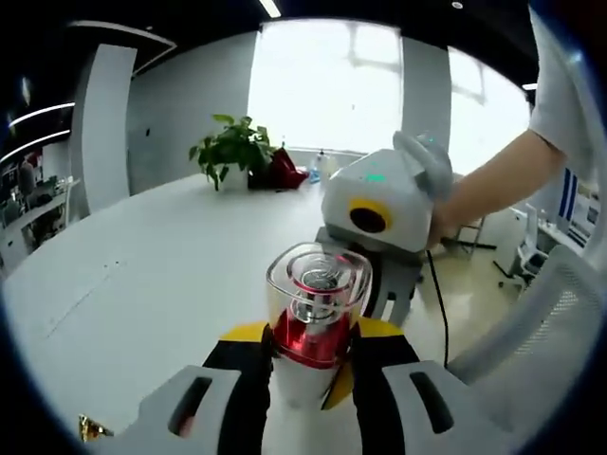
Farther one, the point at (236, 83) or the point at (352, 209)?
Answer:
the point at (236, 83)
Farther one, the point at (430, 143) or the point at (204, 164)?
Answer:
the point at (204, 164)
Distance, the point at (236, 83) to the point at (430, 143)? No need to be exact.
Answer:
approximately 2.6 metres
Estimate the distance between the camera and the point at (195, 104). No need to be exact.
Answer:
approximately 2.0 metres
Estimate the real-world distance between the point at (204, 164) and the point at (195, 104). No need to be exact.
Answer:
approximately 2.1 metres
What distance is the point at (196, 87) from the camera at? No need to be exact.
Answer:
approximately 1.9 metres
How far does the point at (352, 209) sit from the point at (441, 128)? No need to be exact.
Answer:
approximately 2.6 metres
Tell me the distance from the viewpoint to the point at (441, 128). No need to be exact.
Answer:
approximately 1.8 metres
